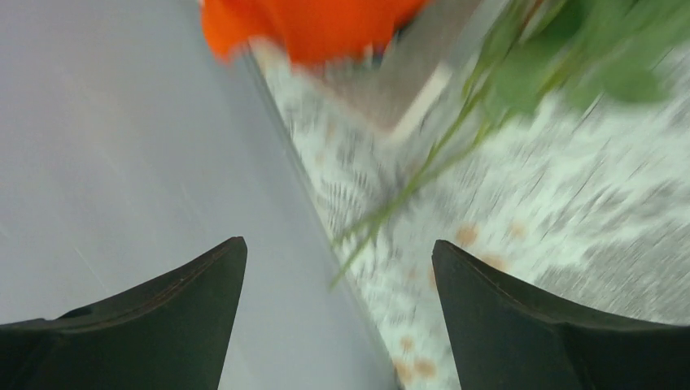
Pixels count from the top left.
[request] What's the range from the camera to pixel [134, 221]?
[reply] It's about 29.6 centimetres away.
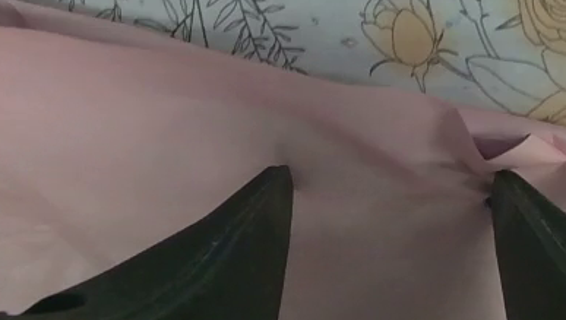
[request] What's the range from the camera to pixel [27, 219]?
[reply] It's about 18.2 centimetres away.
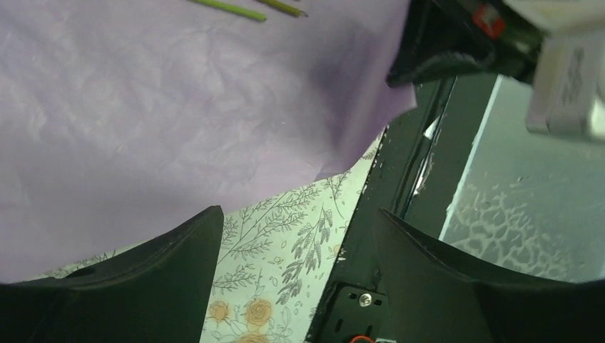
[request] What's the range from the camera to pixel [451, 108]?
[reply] It's about 35.7 centimetres away.
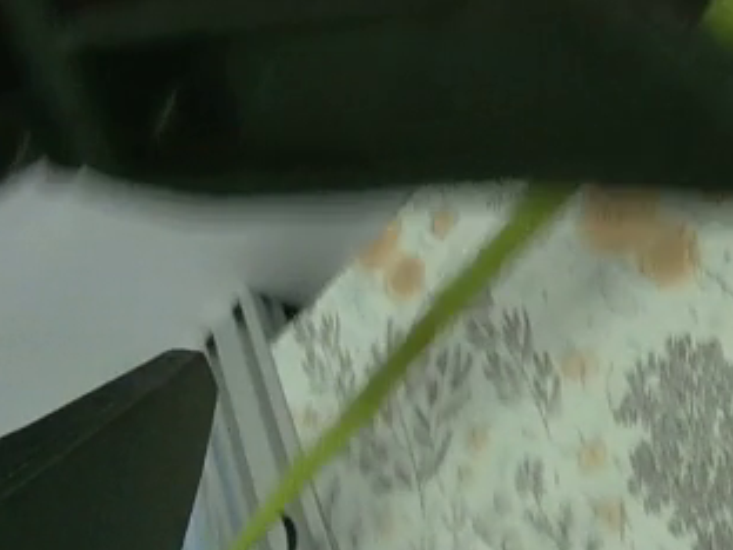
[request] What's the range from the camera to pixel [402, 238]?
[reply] It's about 59.6 centimetres away.
